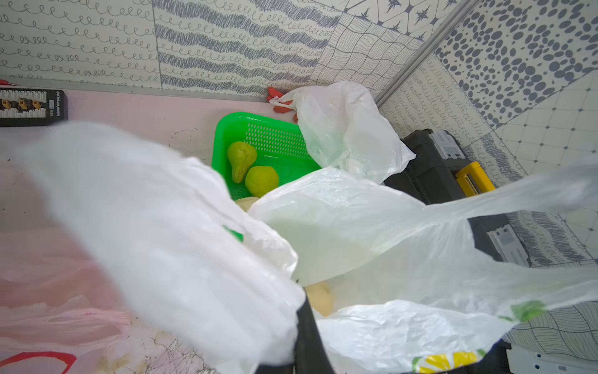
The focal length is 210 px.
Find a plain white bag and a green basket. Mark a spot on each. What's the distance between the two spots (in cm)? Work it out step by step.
Plain white bag: pixel (353, 142), depth ≈ 50.9 cm
Green basket: pixel (275, 136), depth ≈ 51.5 cm
Difference in the image plane ≈ 19.2 cm
Depth difference = 51.5 − 50.9 = 0.6 cm
Distance = √(difference in the image plane² + depth difference²) = √(19.2² + 0.6²) = 19.2 cm
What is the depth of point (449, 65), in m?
0.691
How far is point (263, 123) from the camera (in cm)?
48.1
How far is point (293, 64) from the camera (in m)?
0.606
